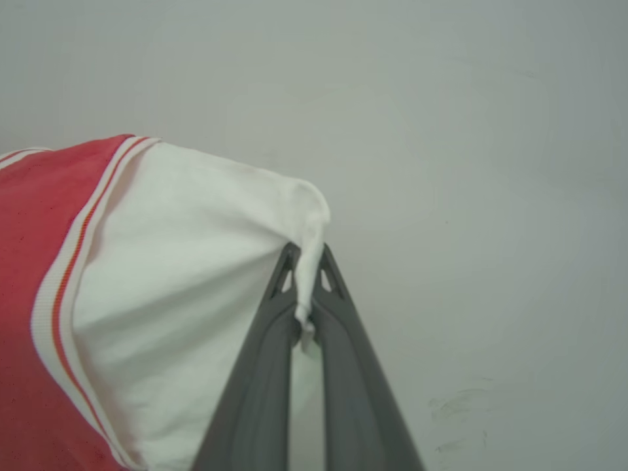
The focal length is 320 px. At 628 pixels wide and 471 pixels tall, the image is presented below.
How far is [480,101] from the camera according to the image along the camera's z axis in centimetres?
34.1

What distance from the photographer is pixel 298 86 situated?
1.115 ft

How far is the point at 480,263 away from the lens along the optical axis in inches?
15.20

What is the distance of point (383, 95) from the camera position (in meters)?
0.342

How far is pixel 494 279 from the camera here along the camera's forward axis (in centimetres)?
39.0

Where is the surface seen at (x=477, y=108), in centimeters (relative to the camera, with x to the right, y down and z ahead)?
(17.5, -13.7, 34.3)

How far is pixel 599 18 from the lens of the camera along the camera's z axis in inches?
12.48

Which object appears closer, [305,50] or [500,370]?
[305,50]

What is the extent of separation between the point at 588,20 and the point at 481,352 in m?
0.390

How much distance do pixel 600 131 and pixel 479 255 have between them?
187mm

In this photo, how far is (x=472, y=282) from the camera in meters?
0.393

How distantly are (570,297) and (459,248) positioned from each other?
0.156 metres

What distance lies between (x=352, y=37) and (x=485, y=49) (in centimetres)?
13.8

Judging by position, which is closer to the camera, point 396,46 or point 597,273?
point 396,46

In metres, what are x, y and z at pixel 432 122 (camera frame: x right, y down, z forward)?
(0.127, -0.124, 0.347)

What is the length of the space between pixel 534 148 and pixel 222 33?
0.358 meters

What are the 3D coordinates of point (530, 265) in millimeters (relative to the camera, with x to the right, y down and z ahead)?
(258, 36, 385)

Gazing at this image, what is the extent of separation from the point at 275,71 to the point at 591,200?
1.270 feet

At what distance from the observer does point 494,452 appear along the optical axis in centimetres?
44.6

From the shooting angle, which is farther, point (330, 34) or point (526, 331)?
point (526, 331)

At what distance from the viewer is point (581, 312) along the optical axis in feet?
1.308
